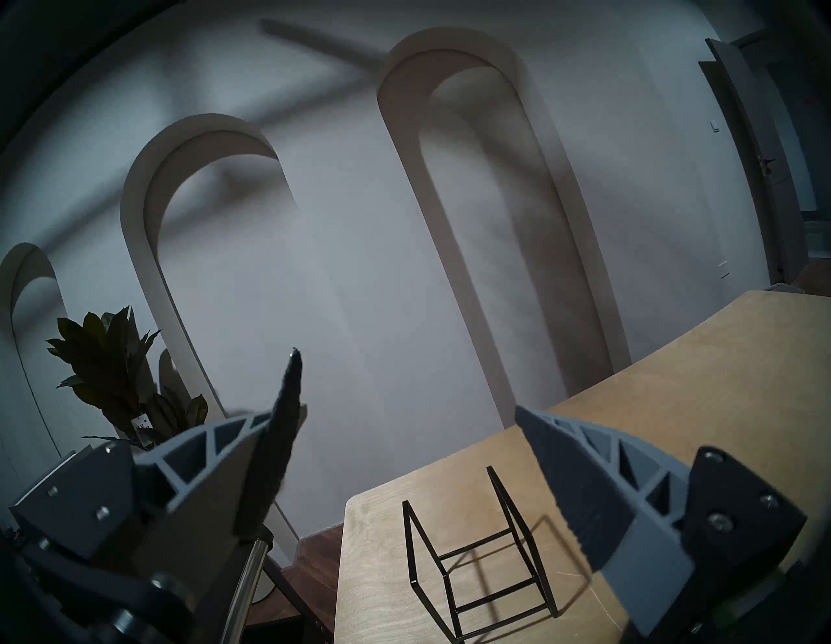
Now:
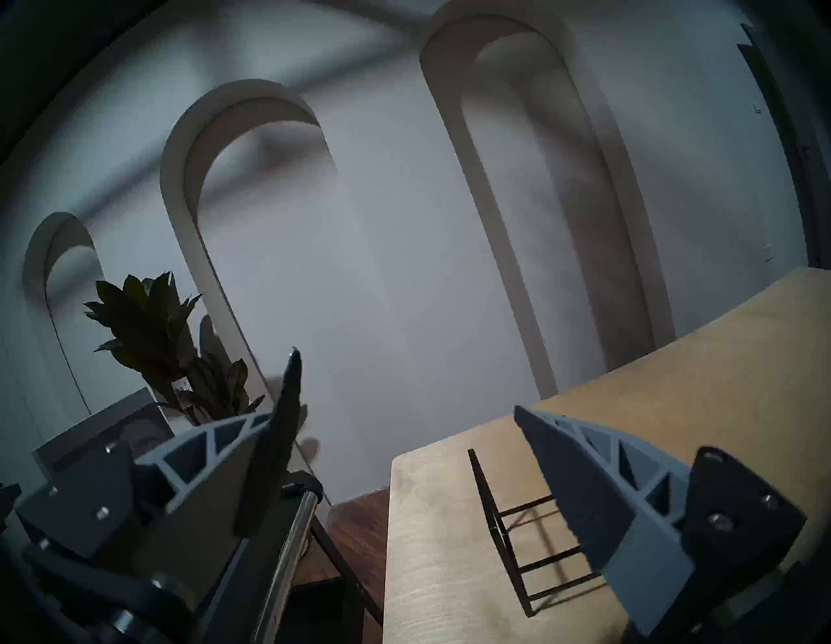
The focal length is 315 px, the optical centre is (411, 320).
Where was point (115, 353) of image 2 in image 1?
[76, 389]
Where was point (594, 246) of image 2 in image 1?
[548, 272]
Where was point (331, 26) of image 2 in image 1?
[291, 61]
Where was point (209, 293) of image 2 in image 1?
[168, 327]
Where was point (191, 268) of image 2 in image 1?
[150, 302]
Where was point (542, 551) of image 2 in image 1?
[478, 591]
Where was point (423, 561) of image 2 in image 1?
[370, 602]
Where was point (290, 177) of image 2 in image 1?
[250, 210]
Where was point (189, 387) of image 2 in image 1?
[149, 424]
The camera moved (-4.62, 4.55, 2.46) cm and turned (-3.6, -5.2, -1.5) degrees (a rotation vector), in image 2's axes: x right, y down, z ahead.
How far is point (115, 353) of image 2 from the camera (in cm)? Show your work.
In image 1: (76, 389)
Lens distortion: too large to triangulate
Estimated depth ≈ 107.9 cm
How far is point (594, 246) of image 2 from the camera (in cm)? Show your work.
In image 1: (548, 272)
Lens distortion: too large to triangulate
Estimated depth ≈ 157.1 cm
